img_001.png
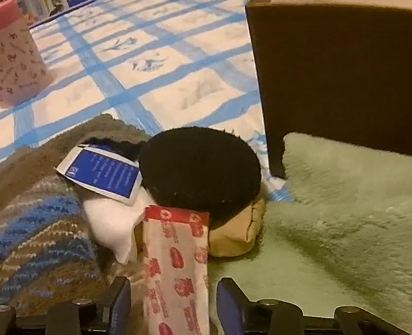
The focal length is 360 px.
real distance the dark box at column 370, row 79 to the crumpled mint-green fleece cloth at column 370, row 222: 7.9 centimeters
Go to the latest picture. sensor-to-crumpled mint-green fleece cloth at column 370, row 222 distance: 13.6 centimeters
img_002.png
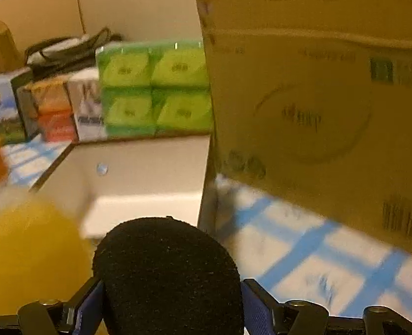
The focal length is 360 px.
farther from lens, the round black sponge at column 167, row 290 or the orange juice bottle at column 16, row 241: the orange juice bottle
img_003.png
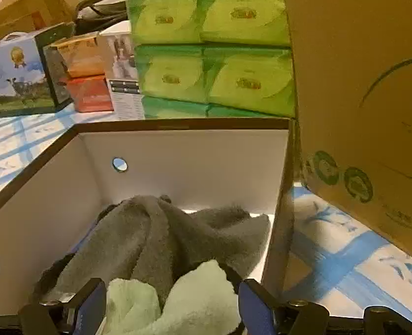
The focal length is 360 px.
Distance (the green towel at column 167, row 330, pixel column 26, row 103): 83.0 centimeters
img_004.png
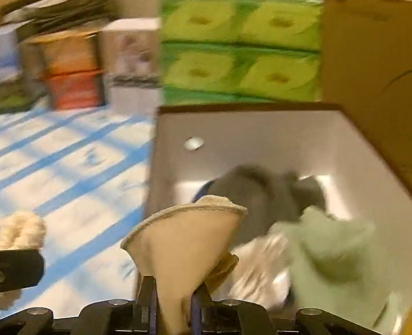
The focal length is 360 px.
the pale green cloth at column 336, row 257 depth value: 28.5 centimeters
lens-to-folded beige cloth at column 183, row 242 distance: 13.8 centimeters
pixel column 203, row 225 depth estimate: 14.3 centimeters
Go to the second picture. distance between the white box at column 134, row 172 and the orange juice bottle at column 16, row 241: 45.3 centimeters
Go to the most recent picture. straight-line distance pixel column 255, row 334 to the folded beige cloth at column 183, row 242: 6.4 centimeters
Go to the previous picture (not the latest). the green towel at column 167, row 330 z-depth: 19.6 centimeters
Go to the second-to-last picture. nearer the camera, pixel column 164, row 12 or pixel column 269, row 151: pixel column 269, row 151
